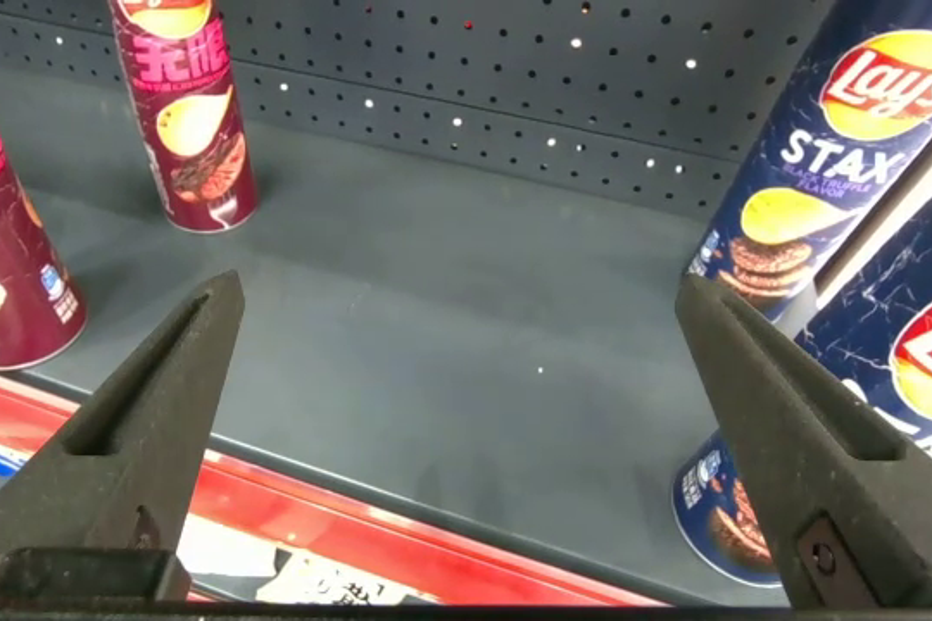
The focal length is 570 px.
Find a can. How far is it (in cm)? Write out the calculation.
Pixel: (171, 45)
Endpoints: (138, 121), (236, 101)
Span in the image = √((236 − 138)² + (121 − 101)²) = 100 px
Physical span ≈ 5.7 cm
Distance from the camera = focal length × physical span ÷ span in the image = 570 × 5.7 ÷ 100 = 32.5 cm
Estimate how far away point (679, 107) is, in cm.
38.4
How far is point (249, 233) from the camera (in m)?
0.40
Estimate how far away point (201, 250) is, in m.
0.38
